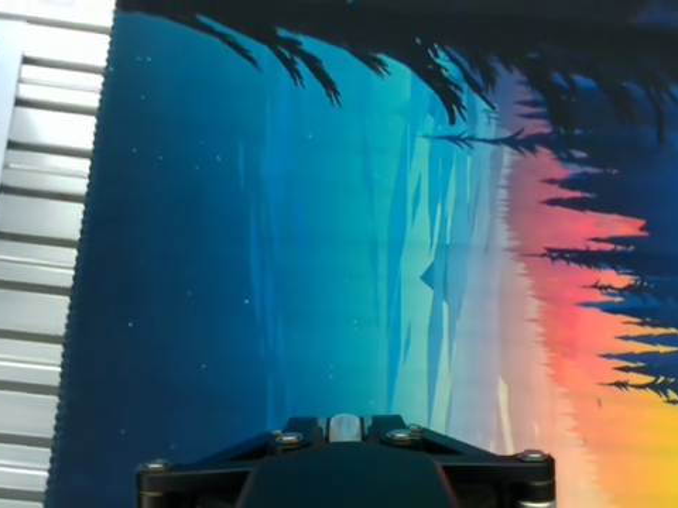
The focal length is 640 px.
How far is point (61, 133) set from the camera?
0.57 meters

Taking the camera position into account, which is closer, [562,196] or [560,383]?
[560,383]

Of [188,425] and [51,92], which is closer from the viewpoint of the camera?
[188,425]

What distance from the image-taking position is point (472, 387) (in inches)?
21.50

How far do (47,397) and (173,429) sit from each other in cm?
10.4

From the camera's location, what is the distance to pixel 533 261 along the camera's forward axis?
1.894 feet

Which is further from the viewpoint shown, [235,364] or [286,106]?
[286,106]

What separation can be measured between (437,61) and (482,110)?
65mm

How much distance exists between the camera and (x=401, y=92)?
1.993 ft

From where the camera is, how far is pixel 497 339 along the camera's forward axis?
55.8 cm

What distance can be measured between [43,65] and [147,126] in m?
0.11

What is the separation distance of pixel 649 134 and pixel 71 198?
540 millimetres

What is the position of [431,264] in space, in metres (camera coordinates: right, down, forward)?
(0.083, 0.009, 0.569)

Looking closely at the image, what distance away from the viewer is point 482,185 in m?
0.59

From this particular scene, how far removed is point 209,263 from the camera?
554 mm

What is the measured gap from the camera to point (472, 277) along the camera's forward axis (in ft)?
1.87

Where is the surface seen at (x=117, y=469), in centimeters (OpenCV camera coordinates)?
(-17.5, 17.1, 50.9)

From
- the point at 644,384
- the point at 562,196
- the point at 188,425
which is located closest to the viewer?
the point at 188,425

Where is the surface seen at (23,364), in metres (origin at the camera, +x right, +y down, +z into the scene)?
(-0.256, 0.090, 0.523)

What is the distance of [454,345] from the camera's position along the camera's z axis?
0.55 m

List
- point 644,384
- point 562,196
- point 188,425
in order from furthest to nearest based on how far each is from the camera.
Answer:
point 562,196 → point 644,384 → point 188,425

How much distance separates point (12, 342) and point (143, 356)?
4.16 inches

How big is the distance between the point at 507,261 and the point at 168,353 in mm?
307
